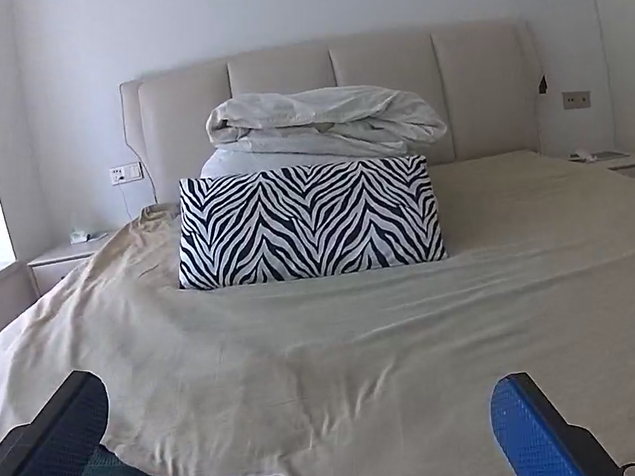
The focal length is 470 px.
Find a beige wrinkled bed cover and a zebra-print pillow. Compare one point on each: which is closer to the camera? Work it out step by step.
Beige wrinkled bed cover: at (342, 412), depth ≈ 51.8 cm
Zebra-print pillow: at (364, 214), depth ≈ 102.0 cm
Compare the depths: 51.8 < 102.0
Closer: beige wrinkled bed cover
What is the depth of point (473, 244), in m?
0.977
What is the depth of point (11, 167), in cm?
208.1
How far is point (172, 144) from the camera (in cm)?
208.6
